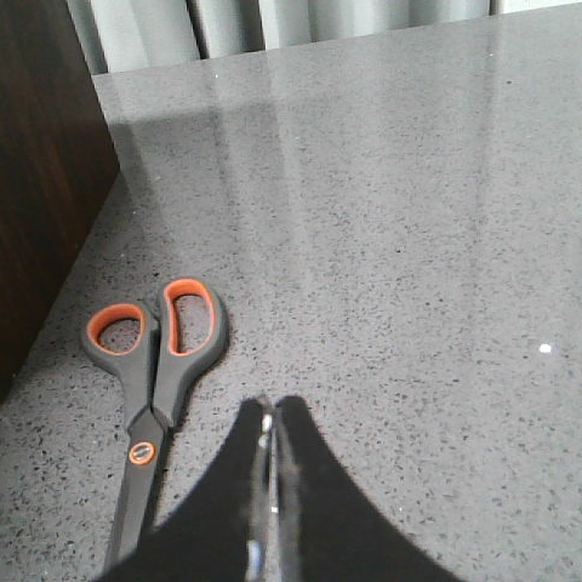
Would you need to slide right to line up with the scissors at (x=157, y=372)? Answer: no
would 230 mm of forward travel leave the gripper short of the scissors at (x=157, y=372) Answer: no
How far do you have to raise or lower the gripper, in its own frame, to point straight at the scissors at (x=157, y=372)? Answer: 77 mm down
